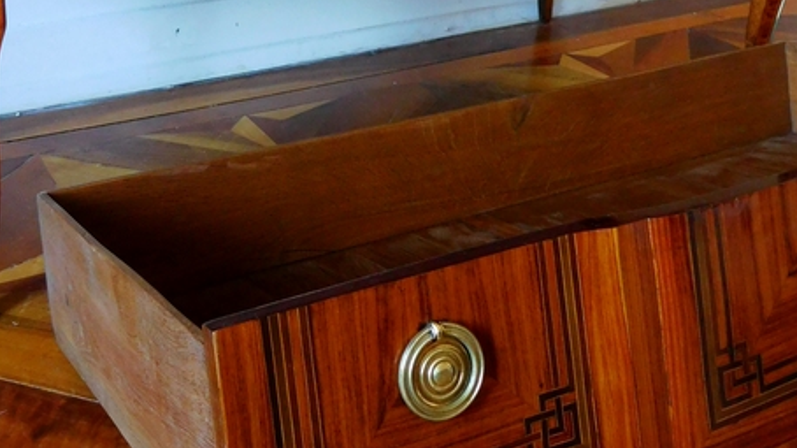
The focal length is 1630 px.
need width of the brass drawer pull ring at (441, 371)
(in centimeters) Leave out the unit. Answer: 6.5
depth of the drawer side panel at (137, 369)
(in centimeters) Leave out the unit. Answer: 114.3
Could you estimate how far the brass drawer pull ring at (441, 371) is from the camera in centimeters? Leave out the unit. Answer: 105.2
